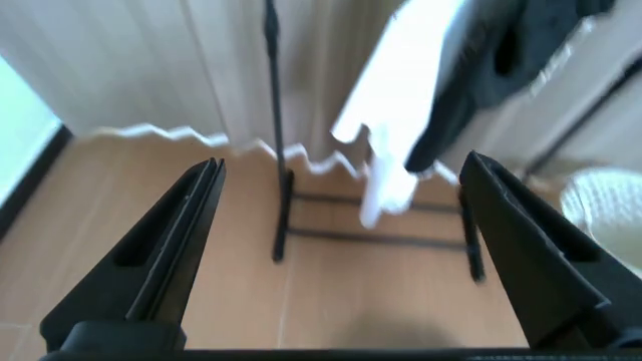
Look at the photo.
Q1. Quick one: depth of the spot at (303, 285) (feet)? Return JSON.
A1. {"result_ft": 3.8}

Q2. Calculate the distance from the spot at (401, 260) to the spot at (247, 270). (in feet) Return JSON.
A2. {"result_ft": 1.9}

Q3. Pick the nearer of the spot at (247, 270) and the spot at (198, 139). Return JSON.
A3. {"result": "spot at (247, 270)"}

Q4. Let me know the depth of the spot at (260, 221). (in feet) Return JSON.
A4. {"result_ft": 4.2}

